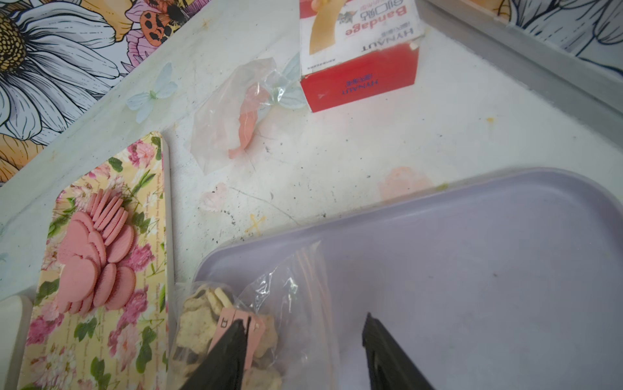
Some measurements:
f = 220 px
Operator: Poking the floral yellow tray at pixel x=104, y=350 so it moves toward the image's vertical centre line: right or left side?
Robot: left
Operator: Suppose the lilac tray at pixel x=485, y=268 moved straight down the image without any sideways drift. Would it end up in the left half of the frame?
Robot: no
